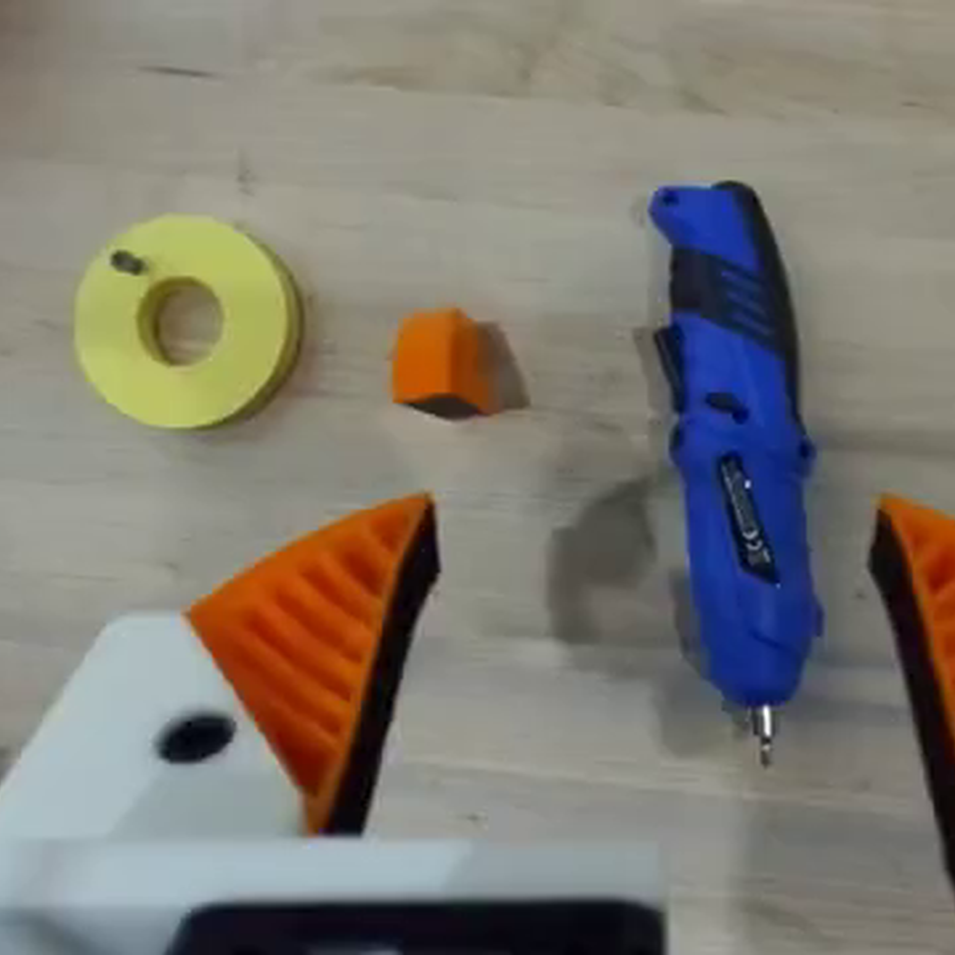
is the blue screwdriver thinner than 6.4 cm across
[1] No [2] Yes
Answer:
[2]
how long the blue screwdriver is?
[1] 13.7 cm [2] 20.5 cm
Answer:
[2]
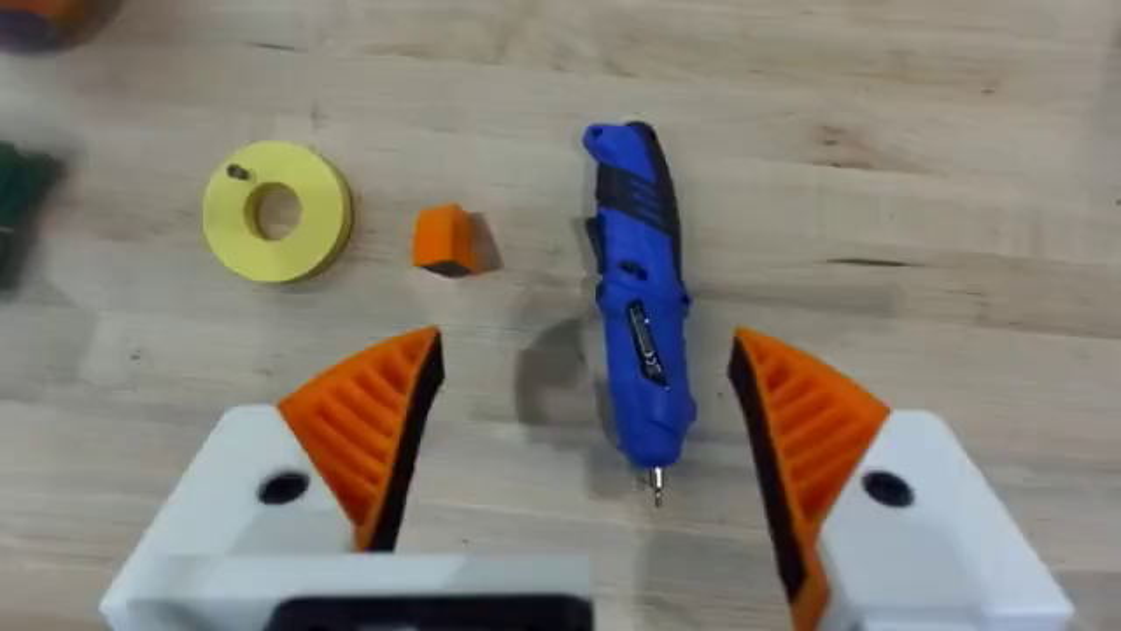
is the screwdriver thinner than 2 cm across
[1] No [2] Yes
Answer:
[1]
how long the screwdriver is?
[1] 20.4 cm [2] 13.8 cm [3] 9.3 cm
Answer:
[1]
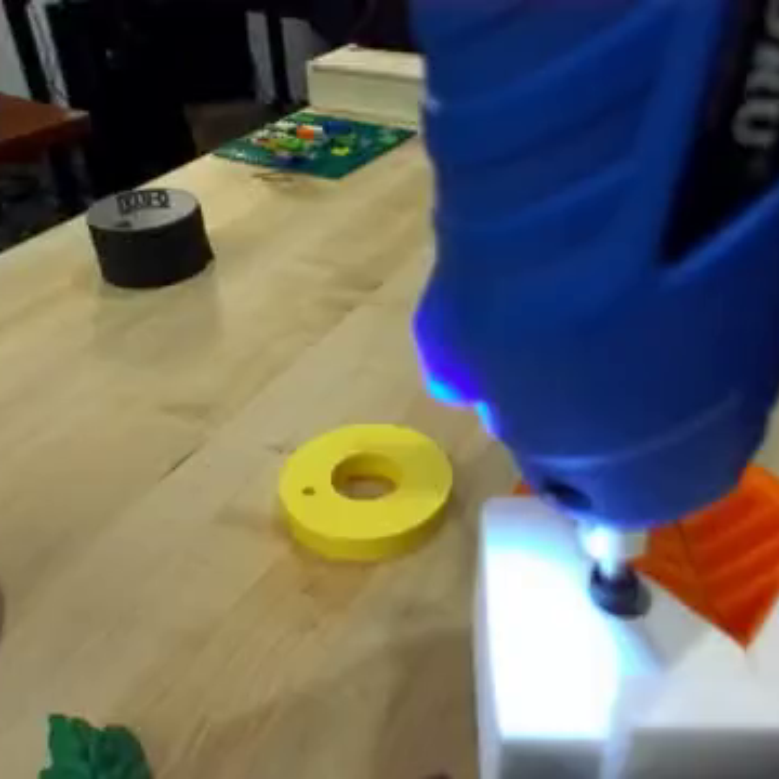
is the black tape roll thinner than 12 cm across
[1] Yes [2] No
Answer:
[1]
